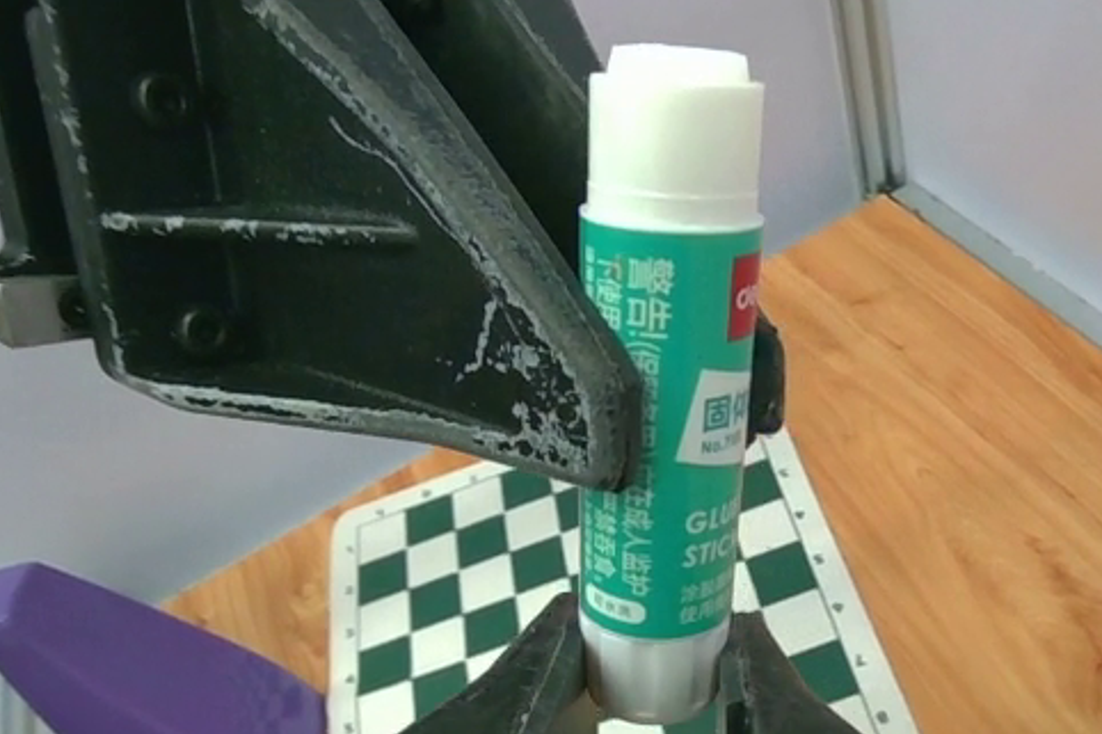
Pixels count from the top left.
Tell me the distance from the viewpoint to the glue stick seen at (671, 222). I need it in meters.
0.097 meters

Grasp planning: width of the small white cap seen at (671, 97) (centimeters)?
1.7 centimeters

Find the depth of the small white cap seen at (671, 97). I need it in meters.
0.092 meters

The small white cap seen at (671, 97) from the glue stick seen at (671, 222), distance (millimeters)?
12 millimeters

